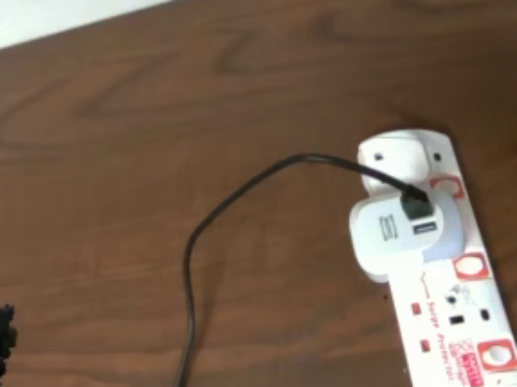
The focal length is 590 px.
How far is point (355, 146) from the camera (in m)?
0.459
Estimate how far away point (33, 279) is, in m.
0.480
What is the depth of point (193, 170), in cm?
48.9
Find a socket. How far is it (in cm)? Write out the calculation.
Pixel: (465, 333)
Edges: (393, 304), (492, 272)
Apparent size = sqrt((492 - 393)**2 + (304 - 272)**2) = 104 px
True size ~ 6.6 cm
Distance = focal length * true size / apparent size = 590 * 6.6 / 104 = 37.4 cm
